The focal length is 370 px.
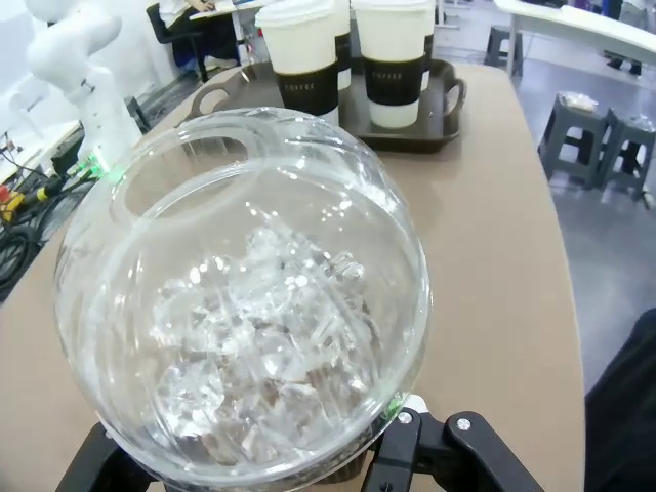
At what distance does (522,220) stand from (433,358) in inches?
6.76

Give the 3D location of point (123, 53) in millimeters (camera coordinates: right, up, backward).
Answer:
(-1787, 1763, -2558)

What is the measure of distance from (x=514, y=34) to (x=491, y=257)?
5.347 ft

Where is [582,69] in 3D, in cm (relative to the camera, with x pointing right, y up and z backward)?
(272.5, 200.3, -295.7)

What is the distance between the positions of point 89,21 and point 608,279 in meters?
1.884

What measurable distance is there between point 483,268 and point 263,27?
1.047 feet

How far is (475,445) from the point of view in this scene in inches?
3.30

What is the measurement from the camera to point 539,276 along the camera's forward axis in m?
0.276

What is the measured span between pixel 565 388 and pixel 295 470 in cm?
22.3

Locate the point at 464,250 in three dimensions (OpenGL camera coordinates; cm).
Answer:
(11.6, 0.5, -30.4)

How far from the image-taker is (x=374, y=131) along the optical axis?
0.442 metres

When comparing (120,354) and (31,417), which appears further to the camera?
(31,417)

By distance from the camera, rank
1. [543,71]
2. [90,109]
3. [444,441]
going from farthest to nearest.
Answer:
[543,71] → [90,109] → [444,441]

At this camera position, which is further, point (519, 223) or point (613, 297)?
point (613, 297)

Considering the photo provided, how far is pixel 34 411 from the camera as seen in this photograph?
0.761 feet

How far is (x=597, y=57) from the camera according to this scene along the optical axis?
3.052 m

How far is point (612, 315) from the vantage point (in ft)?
3.717

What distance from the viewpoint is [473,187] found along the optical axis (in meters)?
0.361

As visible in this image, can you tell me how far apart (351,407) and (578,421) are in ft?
0.691

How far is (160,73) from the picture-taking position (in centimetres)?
306.5

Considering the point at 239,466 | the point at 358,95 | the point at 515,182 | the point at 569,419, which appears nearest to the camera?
the point at 239,466

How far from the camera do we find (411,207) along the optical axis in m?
0.348

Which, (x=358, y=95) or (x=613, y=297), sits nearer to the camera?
(x=358, y=95)
